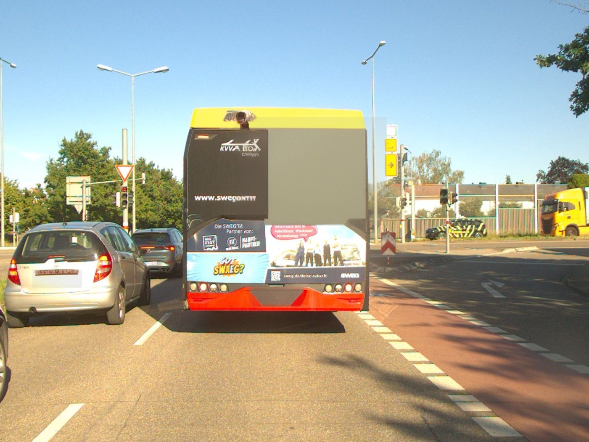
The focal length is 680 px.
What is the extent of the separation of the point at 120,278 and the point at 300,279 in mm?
3228

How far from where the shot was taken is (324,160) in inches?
355

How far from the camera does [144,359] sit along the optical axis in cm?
778

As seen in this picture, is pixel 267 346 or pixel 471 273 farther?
pixel 471 273

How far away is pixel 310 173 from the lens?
29.4 feet

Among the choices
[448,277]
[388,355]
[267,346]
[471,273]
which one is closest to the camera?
[388,355]

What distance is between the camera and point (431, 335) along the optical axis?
9.64 metres

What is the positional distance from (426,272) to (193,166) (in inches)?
575

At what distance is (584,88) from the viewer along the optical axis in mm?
14719

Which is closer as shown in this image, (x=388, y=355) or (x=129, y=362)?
(x=129, y=362)

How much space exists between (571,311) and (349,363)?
6738 millimetres

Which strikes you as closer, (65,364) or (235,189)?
(65,364)

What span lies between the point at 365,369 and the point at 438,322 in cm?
384

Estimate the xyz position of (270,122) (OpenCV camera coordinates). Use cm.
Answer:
(-32, -125, 908)

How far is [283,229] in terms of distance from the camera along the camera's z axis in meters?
9.26

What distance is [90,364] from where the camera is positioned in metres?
7.58

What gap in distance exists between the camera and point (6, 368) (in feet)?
19.4

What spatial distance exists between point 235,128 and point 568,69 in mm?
9102

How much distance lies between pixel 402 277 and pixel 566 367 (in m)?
12.3

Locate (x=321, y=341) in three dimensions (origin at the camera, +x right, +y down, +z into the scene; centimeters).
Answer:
(37, 154, 911)

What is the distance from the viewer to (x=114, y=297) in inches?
405

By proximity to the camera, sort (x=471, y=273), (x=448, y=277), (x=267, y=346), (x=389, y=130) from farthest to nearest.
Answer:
(x=389, y=130) > (x=471, y=273) > (x=448, y=277) > (x=267, y=346)

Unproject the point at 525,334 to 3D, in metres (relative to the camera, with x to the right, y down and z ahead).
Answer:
(3.36, 1.57, 9.93)
